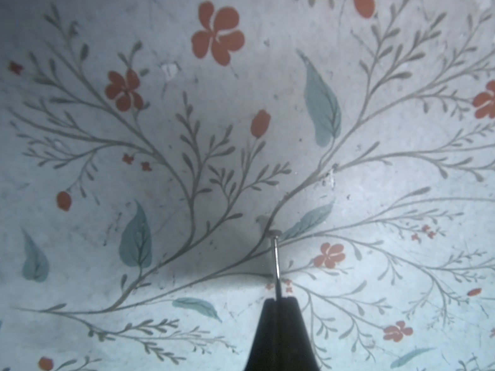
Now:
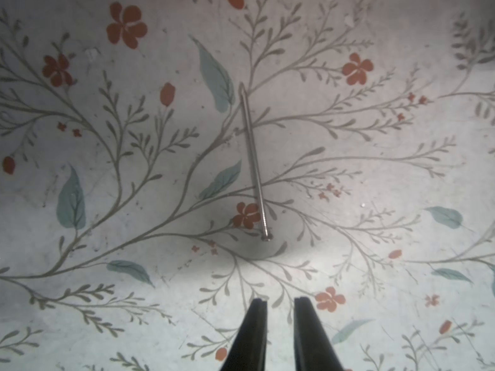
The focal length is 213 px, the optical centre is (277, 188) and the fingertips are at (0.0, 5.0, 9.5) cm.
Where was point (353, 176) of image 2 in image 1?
[453, 217]
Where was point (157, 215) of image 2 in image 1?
[232, 255]
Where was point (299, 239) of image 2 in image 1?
[380, 278]
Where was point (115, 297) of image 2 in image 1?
[179, 330]
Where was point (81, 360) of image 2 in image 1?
out of view
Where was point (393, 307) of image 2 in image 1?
[458, 337]
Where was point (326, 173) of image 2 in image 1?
[425, 215]
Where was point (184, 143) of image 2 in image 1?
[273, 180]
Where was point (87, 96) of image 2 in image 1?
[161, 124]
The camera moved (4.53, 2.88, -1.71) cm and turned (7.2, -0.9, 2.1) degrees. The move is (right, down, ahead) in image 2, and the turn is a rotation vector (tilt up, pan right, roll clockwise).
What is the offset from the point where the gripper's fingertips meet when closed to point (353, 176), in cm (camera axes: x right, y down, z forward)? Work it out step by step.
Match in image 1: (453, 217)
Lens distortion: small
With the camera's turn undone = (453, 217) rotated by (-7.2, 0.9, -2.1) degrees = (464, 239)
Shift in x = 464 - 353 = 111 px
Pixels from centre = 464 - 277 = 187 px
Depth = (focal length · move right - pixels from centre · move ahead) / shift = (213 · 4.53 - 187 · (-1.71)) / 111 = (964.89 - (-319.77)) / 111 = 1284.66 / 111 = 11.6 cm
Right of the camera = (x - centre x) · depth / focal length = (353 - 277) · 11.6 / 213 = 4.1 cm
Down from the camera = (y - centre y) · depth / focal length = (176 - 188) · 11.6 / 213 = -0.7 cm
Offset = (right, down, depth) - fingertips = (4.1, -0.7, 11.6) - (0.0, 5.0, 9.5) = (4.1, -5.7, 2.1) cm
Is that point where the fingertips would close? no
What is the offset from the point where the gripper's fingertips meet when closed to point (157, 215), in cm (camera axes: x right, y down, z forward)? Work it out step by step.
Match in image 1: (232, 255)
Lens distortion: small
With the camera's turn undone = (232, 255) rotated by (-7.2, 0.9, -2.1) degrees = (236, 287)
Shift in x = 236 - 157 = 79 px
Pixels from centre = 236 - 277 = -41 px
Depth = (focal length · move right - pixels from centre · move ahead) / shift = (213 · 4.53 - (-41) · (-1.71)) / 79 = (964.89 - 70.11) / 79 = 894.78 / 79 = 11.3 cm
Right of the camera = (x - centre x) · depth / focal length = (157 - 277) · 11.3 / 213 = -6.4 cm
Down from the camera = (y - centre y) · depth / focal length = (215 - 188) · 11.3 / 213 = 1.4 cm
Offset = (right, down, depth) - fingertips = (-6.4, 1.4, 11.3) - (0.0, 5.0, 9.5) = (-6.4, -3.6, 1.8) cm
Is that point where the fingertips would close? no
